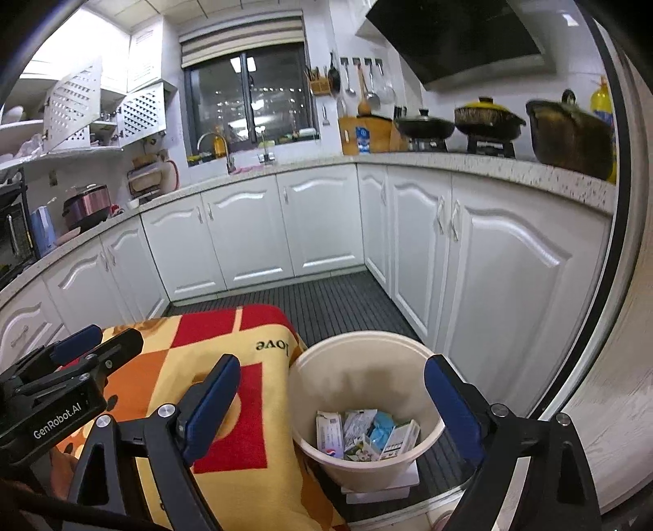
I need to know: is the point at (x=197, y=446) over 100 millimeters from the camera?
(A) No
(B) Yes
A

The point at (x=161, y=336) or the point at (x=471, y=205), farther from camera?
(A) the point at (x=471, y=205)
(B) the point at (x=161, y=336)
A

Straight-line distance, the point at (x=471, y=205) to the point at (x=197, y=446)?
(A) 426 millimeters
(B) 640 millimeters
(C) 961 millimeters
B

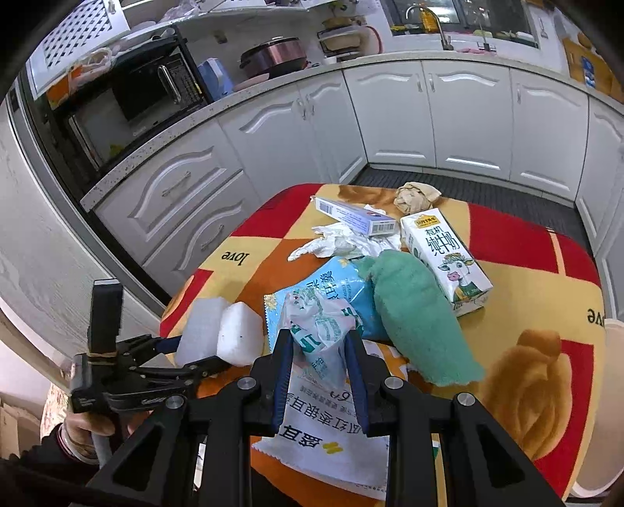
I need to know: is the point at (x=336, y=82) over 390 millimeters from the camera?
(A) No
(B) Yes
B

The point at (x=280, y=208) or the point at (x=381, y=146), farther from camera?
(A) the point at (x=381, y=146)
(B) the point at (x=280, y=208)
A

Straight-line distance, the point at (x=292, y=70) to the point at (x=280, y=208)?
(A) 980 millimeters
(B) 516 millimeters
A

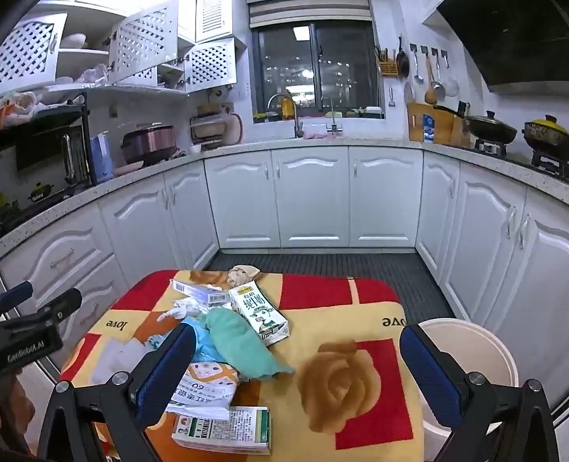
I need to know: is the point at (x=317, y=143) over 570 millimeters from the camera?
(A) Yes
(B) No
A

The point at (x=215, y=58) or the point at (x=132, y=362), farther from camera?
(A) the point at (x=215, y=58)
(B) the point at (x=132, y=362)
A

Straight-line distance, the point at (x=132, y=362) to the point at (x=317, y=143)?
(A) 1891 millimeters
(B) 3732 millimeters
(C) 2657 millimeters
(D) 1346 millimeters
D

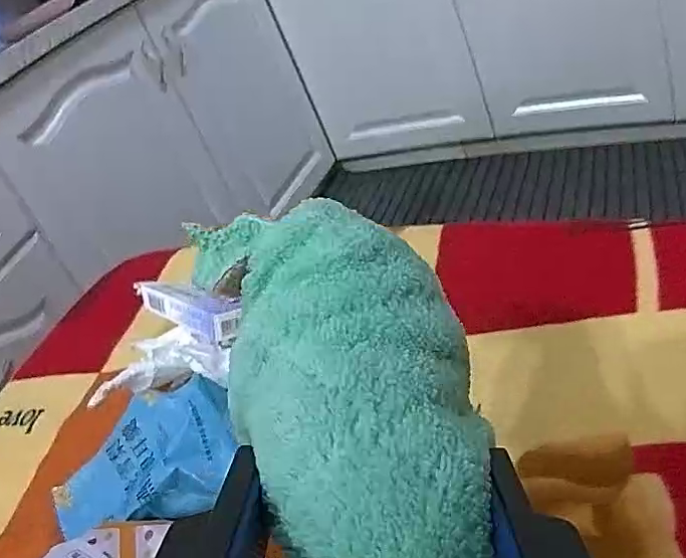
I need to know: is the point at (x=332, y=39) over 700 millimeters from the camera?
(A) No
(B) Yes
B

The point at (x=544, y=361) or the point at (x=533, y=127), farther from camera?
(A) the point at (x=533, y=127)
(B) the point at (x=544, y=361)
A

Straight-line distance, the point at (x=387, y=290) to the point at (x=332, y=39)?
(A) 782 millimeters
(B) 2805 millimeters
(C) 1481 millimeters
(D) 5314 millimeters
C

